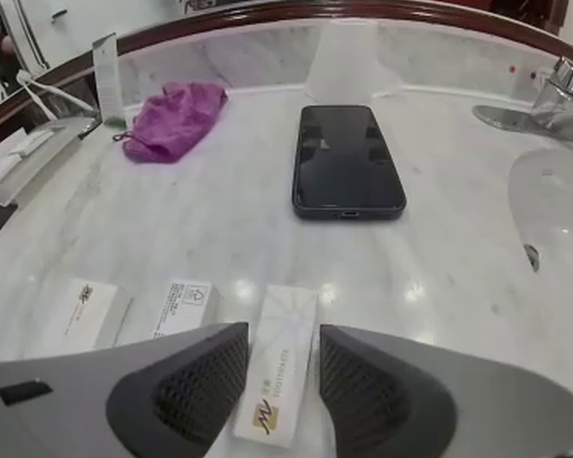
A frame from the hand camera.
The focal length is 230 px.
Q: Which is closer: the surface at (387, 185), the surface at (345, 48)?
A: surface at (387, 185)
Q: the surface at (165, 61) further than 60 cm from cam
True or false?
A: False.
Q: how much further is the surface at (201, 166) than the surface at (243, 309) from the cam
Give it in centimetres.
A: 9.0
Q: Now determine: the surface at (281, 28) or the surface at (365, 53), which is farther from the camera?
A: surface at (281, 28)
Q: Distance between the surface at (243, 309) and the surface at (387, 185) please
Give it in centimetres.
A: 12.9
